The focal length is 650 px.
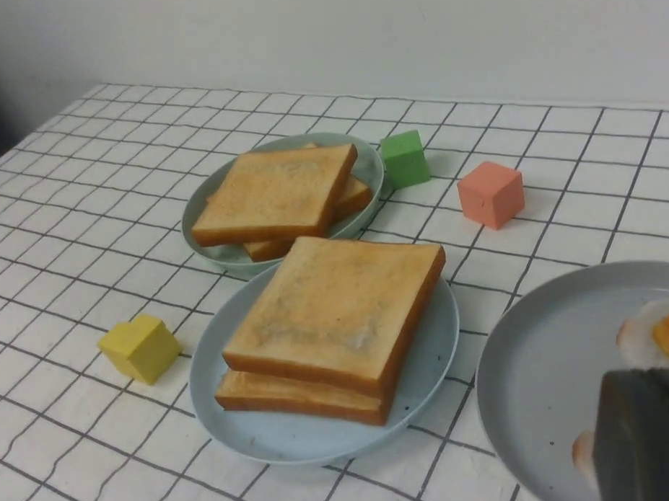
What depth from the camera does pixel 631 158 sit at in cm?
51.3

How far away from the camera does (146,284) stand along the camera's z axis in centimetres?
58.1

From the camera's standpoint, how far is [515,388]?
38.6 centimetres

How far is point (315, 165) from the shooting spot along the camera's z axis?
57.8cm

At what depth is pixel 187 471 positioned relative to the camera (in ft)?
1.367

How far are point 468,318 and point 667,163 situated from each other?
211mm

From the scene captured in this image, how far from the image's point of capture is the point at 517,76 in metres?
0.605

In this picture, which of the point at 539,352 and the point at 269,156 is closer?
the point at 539,352

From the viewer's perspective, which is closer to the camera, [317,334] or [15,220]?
[317,334]

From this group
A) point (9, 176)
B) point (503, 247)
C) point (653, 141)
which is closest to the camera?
point (503, 247)

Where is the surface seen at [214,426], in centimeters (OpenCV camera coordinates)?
(-7.6, 11.2, 42.4)

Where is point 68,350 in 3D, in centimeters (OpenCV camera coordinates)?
(-21.2, 8.1, 54.4)

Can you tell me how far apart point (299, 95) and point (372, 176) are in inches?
9.00

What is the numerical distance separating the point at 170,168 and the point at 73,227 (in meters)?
0.115

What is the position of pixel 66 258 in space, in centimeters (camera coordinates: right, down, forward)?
(-25.5, 0.8, 65.0)

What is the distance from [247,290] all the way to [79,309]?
0.172 meters

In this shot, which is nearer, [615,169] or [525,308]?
[525,308]

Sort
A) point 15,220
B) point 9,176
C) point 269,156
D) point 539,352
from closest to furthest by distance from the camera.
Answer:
point 539,352, point 269,156, point 15,220, point 9,176

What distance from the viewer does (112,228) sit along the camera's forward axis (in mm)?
667

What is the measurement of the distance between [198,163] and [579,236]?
41.7cm

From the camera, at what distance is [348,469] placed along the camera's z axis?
383 mm

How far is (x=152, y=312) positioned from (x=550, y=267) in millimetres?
317

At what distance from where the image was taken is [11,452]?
478 mm
